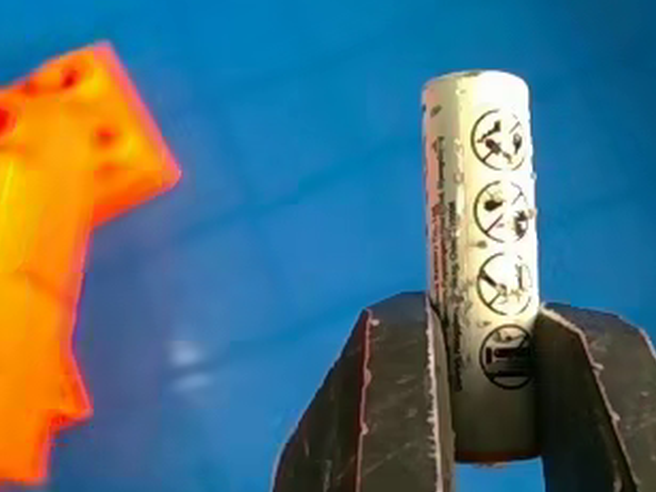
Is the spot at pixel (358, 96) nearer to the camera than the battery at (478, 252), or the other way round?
The battery at (478, 252)
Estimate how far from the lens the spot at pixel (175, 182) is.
Approximately 17.3 centimeters
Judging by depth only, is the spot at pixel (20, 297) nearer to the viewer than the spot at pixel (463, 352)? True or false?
False
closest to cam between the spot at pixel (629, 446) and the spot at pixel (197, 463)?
The spot at pixel (629, 446)
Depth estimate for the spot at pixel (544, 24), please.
Approximately 17.6 centimeters
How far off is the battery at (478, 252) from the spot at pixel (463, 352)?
Approximately 1.3 centimeters
